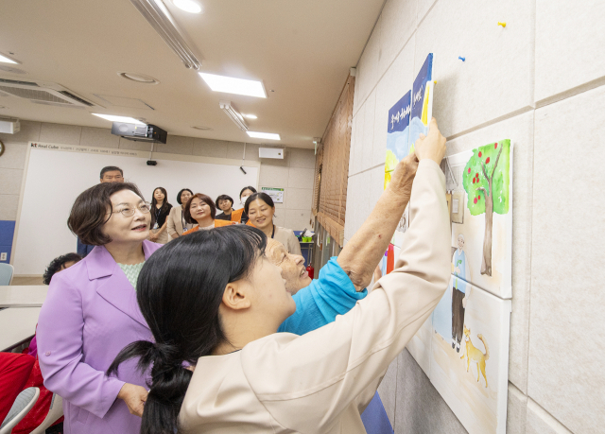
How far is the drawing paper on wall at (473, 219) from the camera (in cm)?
63.4
